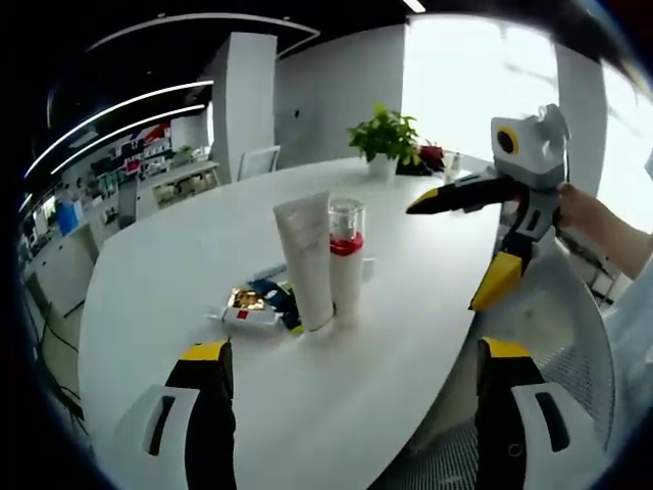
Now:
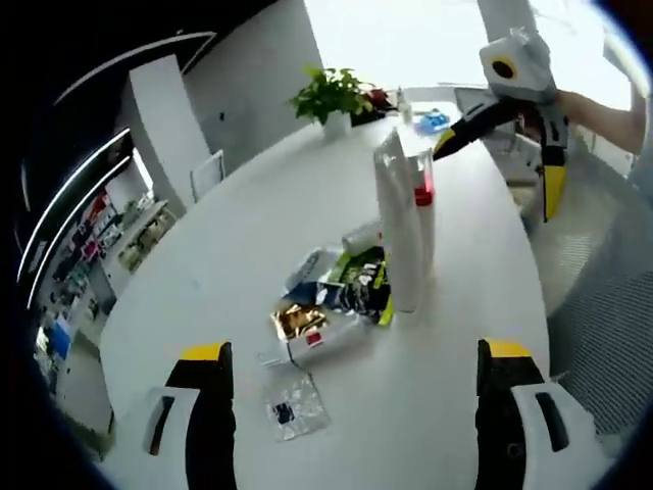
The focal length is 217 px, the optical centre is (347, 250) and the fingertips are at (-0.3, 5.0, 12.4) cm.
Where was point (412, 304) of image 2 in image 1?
[312, 326]
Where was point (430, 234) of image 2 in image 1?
[346, 281]
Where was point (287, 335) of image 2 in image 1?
[233, 306]
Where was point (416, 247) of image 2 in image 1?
[320, 286]
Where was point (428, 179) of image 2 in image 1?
[358, 237]
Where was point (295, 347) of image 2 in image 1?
[229, 313]
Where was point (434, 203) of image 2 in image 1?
[356, 256]
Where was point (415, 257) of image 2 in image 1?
[316, 294]
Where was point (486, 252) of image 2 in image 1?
[420, 319]
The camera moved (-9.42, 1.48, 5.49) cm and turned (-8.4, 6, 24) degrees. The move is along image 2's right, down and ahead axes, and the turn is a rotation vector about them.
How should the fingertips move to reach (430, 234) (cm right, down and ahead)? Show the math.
In image 1: (346, 281)
Lens distortion: small
Without the rotation = (346, 281) rotated by (8.4, -6, -24) degrees = (330, 252)
Shift in x = 330 - 430 = -100 px
Pixels from centre = 330 - 347 = -17 px
Depth = (focal length * move right - pixels from centre * move ahead) / shift = (217 * (-9.42) - (-17) * 5.49) / (-100) = (-2044.14 - (-93.33)) / (-100) = -1950.81 / (-100) = 19.5 cm
Right of the camera ≈ 7.9 cm
Down from the camera ≈ -1.6 cm
From the fingertips = (right, down, depth) - fingertips = (7.9, -1.6, 19.5) - (-0.3, 5.0, 12.4) = (8.2, -6.6, 7.1) cm
Between the fingers? no
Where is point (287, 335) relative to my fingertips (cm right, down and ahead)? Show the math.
In image 1: (233, 306)
Lens distortion: too large to triangulate
Depth by eye ≈ 24.1 cm
Right of the camera ≈ -7.3 cm
Down from the camera ≈ 10.2 cm
From the fingertips = (right, down, depth) - fingertips = (-7.3, 10.2, 24.1) - (-0.3, 5.0, 12.4) = (-7.0, 5.2, 11.7) cm
Between the fingers? no
